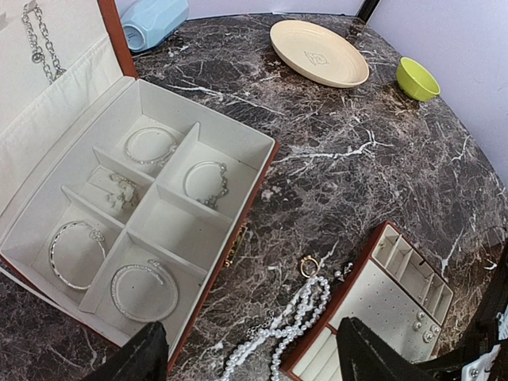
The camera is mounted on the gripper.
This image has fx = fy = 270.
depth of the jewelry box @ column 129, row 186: 26 cm
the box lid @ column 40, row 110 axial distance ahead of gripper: 13 cm
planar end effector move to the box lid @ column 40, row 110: 18 cm left and 8 cm up
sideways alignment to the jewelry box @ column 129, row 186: 12 cm left
